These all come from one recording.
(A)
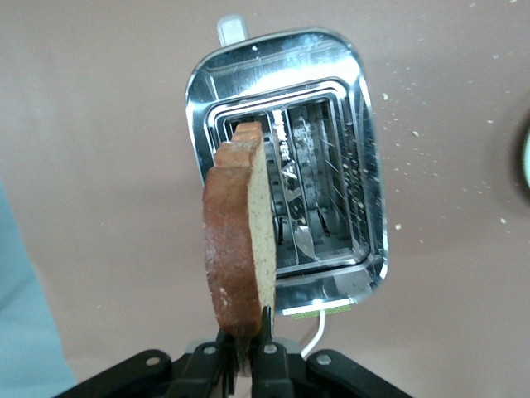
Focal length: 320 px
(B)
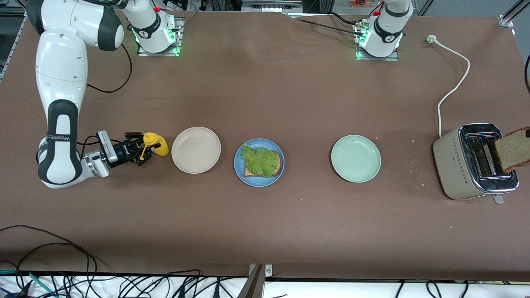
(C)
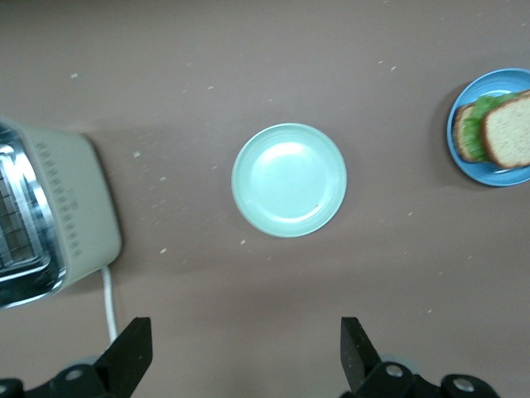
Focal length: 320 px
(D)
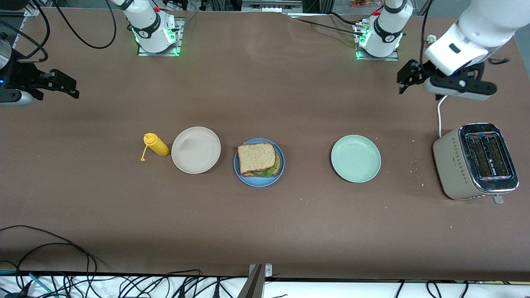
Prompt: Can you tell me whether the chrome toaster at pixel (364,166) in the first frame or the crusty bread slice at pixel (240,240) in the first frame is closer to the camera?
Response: The crusty bread slice is in front.

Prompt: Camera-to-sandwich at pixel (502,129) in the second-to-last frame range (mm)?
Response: 515 millimetres.

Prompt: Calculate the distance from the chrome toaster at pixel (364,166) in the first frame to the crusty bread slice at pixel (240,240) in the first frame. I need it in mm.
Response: Roughly 186 millimetres in a straight line.

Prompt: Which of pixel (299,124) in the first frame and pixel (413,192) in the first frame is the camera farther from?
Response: Pixel (413,192) in the first frame is farther.

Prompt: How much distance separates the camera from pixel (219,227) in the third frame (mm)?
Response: That's 597 millimetres.

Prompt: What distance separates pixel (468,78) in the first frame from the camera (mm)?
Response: I'd estimate 412 millimetres.

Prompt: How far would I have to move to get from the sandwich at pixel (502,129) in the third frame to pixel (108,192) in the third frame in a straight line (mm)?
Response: Just about 679 millimetres.

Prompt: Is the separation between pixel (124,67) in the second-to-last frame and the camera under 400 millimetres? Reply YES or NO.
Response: NO

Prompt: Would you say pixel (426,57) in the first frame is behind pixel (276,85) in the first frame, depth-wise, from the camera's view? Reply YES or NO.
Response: YES

